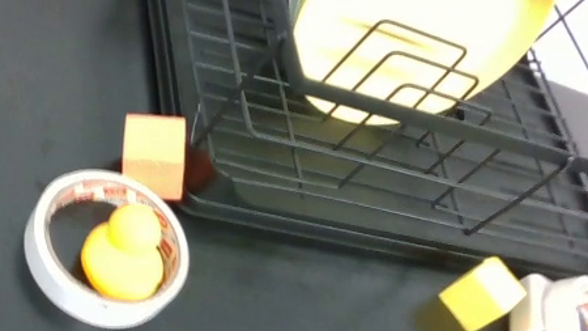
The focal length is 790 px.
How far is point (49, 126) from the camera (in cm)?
48.5
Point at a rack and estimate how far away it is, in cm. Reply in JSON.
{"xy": [489, 173], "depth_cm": 69.4}
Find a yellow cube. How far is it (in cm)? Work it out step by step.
Position in the image: (486, 295)
Edge pixels: (455, 317), (511, 274)
Span in the image = √((511 − 455)² + (317 − 274)²) = 71 px
Physical span ≈ 5.0 cm
Distance = focal length × physical span / span in the image = 790 × 5.0 / 71 = 55.6 cm
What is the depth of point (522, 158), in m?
0.739
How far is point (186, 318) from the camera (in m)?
0.456
